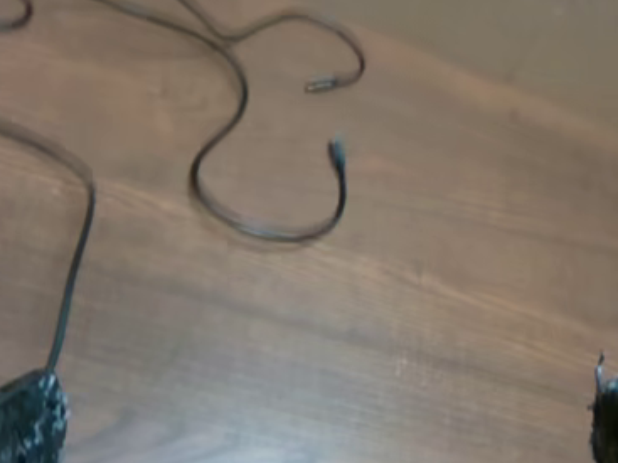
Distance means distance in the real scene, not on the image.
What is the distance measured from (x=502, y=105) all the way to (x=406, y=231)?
30.3 centimetres

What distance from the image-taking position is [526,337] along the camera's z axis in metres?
0.450

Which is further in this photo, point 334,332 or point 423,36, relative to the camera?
point 423,36

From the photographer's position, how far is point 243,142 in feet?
1.573

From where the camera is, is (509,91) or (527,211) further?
(509,91)

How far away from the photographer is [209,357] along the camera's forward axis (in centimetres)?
35.1

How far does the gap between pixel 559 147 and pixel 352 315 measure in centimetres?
41.8

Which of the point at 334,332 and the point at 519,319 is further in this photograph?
the point at 519,319

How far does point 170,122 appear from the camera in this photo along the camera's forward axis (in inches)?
18.32

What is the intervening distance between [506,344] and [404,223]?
132 mm

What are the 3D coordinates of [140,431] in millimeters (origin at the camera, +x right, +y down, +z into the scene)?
(-93, 111, 311)

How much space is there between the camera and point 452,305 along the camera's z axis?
1.460ft

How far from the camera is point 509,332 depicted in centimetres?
44.7

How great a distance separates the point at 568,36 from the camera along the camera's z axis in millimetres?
668

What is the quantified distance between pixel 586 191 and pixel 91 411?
0.563m

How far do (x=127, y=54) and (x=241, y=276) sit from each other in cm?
24.9

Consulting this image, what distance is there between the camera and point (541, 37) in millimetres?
673

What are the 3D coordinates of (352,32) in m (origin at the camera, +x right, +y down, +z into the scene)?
(0.054, -0.244, 0.662)

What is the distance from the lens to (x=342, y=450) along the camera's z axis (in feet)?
1.122

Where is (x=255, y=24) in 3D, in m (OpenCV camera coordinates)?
(-0.059, -0.230, 0.602)

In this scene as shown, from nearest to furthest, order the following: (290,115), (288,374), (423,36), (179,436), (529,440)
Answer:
(179,436) < (288,374) < (529,440) < (290,115) < (423,36)

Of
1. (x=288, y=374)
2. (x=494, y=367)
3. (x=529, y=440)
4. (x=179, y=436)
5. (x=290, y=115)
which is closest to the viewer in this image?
(x=179, y=436)

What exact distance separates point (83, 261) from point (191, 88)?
0.208 metres
